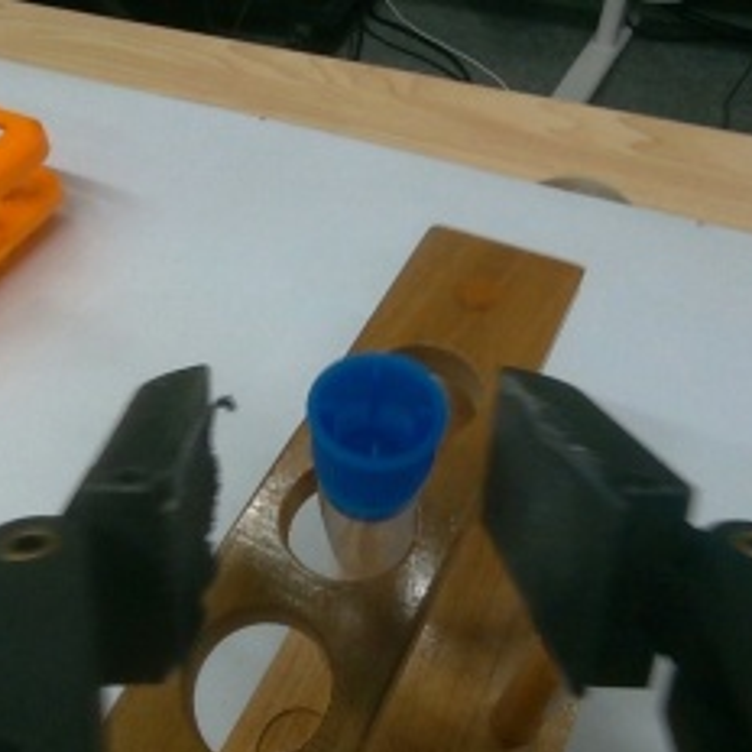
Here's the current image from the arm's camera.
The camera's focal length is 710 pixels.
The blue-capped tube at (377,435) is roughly 14 millimeters across.
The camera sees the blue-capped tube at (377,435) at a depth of 88 millimeters.
